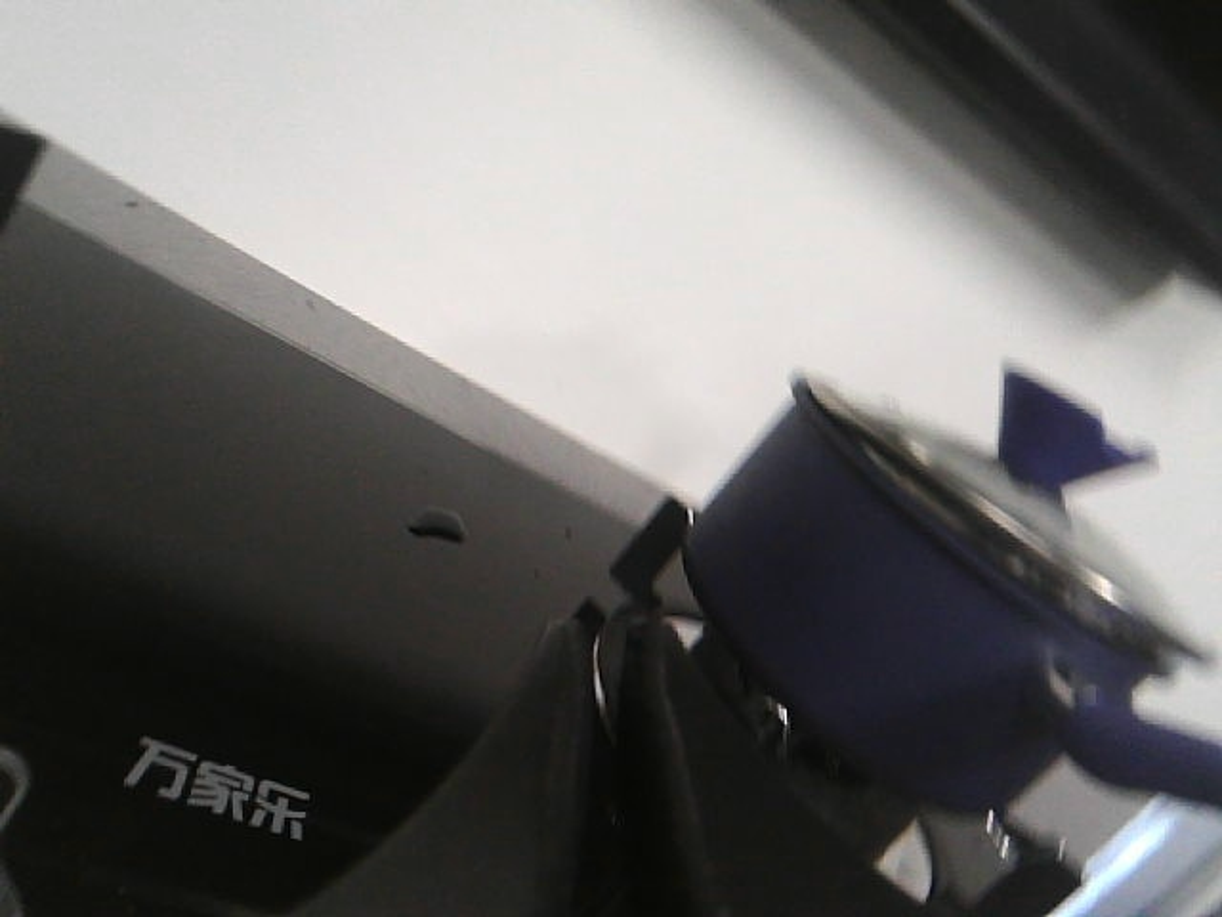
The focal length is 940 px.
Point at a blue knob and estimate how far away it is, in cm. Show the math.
Location: (1049, 430)
Opposite edges: (1032, 486), (1082, 405)
Apparent size = sqrt((1082 - 1032)^2 + (486 - 405)^2) = 95 px
Real size ≈ 3.3 cm
Distance = focal length * real size / apparent size = 940 * 3.3 / 95 = 32.7 cm
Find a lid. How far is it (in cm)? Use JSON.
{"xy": [991, 509], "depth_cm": 28.7}
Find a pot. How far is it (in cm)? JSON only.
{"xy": [879, 614], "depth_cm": 30.1}
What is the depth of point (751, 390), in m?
0.619
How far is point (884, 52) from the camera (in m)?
0.540
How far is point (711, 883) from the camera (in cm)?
6.3
